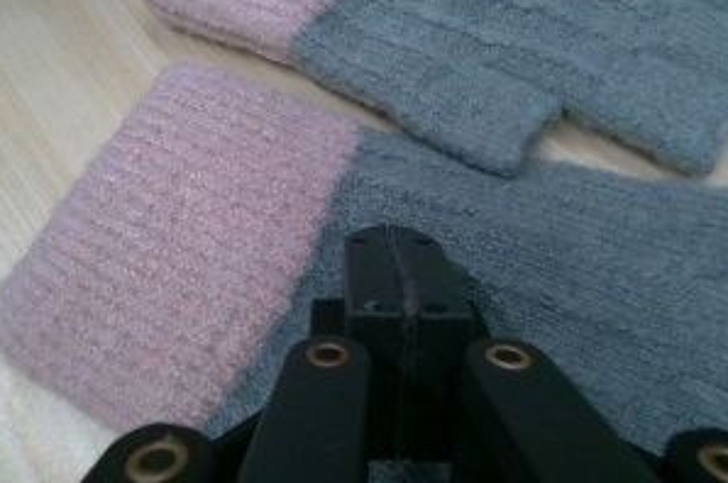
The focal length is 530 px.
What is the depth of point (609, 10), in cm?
13.3
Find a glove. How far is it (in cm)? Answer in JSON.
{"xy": [480, 32], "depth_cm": 13.2}
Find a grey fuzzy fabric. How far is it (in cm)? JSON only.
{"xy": [638, 274], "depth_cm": 11.1}
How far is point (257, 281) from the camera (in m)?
0.113
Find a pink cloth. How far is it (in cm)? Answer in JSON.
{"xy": [138, 306], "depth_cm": 11.5}
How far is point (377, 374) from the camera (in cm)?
7.5
